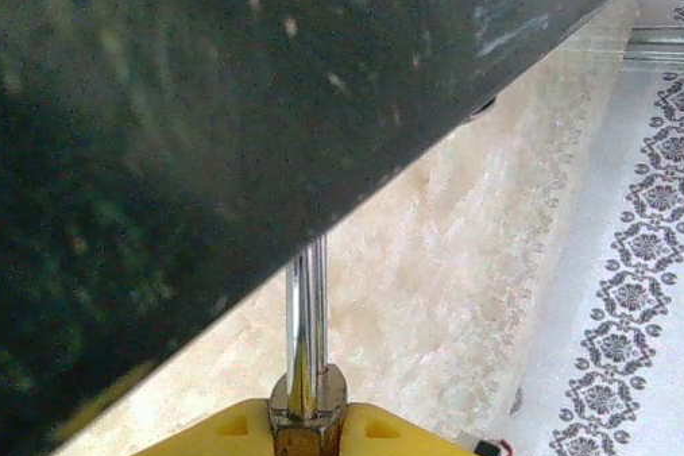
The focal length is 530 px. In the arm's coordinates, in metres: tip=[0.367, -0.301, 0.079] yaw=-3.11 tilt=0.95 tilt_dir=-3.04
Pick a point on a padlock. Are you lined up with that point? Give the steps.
Padlock: at (308, 401)
Spot straight below the gripper: (96, 322)
Error right in the picture ≈ -0.004 m
Error up in the picture ≈ 0.011 m, after correcting for the viewing angle (in raw pixels, the point is below the landing spot)
Picture right, in the arm's axes = (cos(yaw), sin(yaw)) = (cos(-3.11), sin(-3.11)) = (-1.000, -0.032)
Picture up, in the arm's axes = (-sin(yaw), cos(yaw)) = (0.032, -1.000)
Move = error right * picture right + error up * picture up = -0.004 * (-1.000, -0.032) + 0.011 * (0.032, -1.000) = (0.004, -0.011) m
Goal = tip + move = (0.367, -0.301) + (0.004, -0.011) = (0.371, -0.312) m
Length of the move = sqrt(0.004^2 + (-0.011)^2) = 0.012 m
Lined up (within 0.02 m)? 0.012 < 0.02, so yes
